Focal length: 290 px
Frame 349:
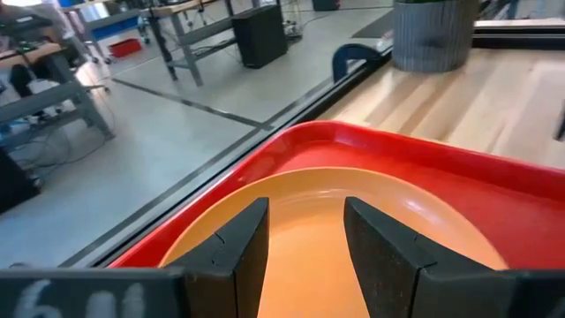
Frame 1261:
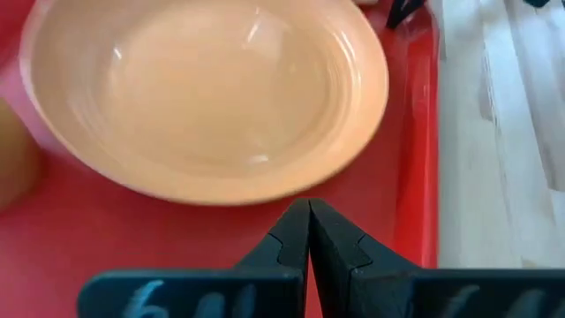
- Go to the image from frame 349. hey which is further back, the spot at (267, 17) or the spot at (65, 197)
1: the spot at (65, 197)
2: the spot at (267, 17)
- 2
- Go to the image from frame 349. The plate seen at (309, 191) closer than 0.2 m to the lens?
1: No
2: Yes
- 1
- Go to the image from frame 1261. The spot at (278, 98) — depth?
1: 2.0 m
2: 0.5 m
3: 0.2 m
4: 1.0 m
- 3
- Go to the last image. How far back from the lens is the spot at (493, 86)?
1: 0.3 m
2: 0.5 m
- 1
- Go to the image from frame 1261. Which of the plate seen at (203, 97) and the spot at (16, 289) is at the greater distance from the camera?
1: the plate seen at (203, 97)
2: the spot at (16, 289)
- 1
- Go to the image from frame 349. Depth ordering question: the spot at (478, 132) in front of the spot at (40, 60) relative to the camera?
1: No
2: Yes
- 2
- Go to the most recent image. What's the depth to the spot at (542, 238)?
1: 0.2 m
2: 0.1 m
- 1
